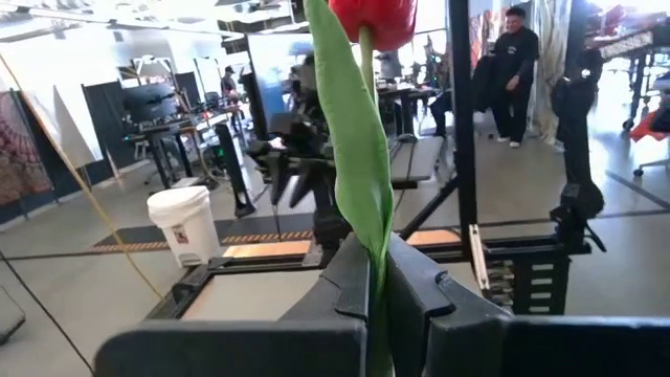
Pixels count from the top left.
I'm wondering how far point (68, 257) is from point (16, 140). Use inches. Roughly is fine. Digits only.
84
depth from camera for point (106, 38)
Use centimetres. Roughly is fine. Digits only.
461
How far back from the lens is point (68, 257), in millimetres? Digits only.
3391
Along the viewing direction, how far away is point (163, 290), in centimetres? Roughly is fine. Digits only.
260
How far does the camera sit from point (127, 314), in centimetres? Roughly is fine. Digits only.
237
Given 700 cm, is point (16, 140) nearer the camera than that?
Yep.
